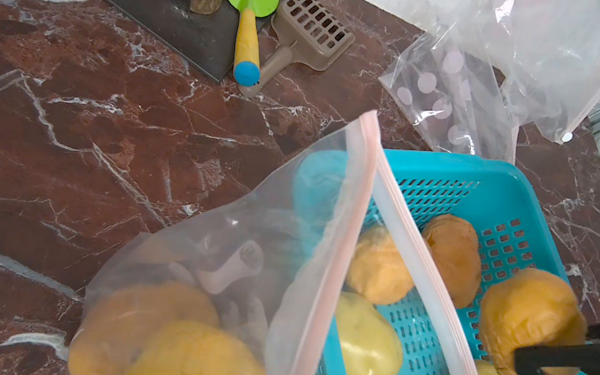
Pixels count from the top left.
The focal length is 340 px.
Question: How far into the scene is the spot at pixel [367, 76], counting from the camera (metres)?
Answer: 0.476

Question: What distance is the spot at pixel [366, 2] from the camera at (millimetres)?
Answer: 540

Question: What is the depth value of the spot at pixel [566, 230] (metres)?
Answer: 0.545

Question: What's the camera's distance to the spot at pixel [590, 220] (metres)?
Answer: 0.589

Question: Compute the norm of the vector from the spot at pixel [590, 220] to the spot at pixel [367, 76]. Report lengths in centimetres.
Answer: 45.3

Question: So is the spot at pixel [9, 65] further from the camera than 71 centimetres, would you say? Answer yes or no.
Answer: no

